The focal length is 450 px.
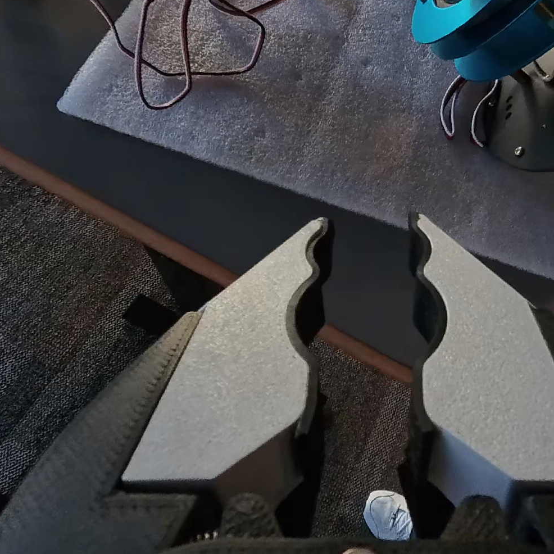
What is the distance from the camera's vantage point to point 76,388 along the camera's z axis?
1217 mm

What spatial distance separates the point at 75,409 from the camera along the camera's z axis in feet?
3.938

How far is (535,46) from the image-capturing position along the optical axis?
14.8cm

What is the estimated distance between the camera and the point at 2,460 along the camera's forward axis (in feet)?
3.816

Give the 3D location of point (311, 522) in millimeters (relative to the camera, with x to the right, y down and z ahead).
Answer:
(94, 555, 1055)

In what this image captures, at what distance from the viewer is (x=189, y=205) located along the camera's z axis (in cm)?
21.9

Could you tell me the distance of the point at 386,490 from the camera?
112.7 centimetres

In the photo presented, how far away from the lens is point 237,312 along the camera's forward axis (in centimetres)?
9.9

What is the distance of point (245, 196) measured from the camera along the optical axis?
22.1cm

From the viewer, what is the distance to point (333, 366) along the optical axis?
4.068ft

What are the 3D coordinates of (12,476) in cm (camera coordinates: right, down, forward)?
(-54.5, 43.0, 115.3)
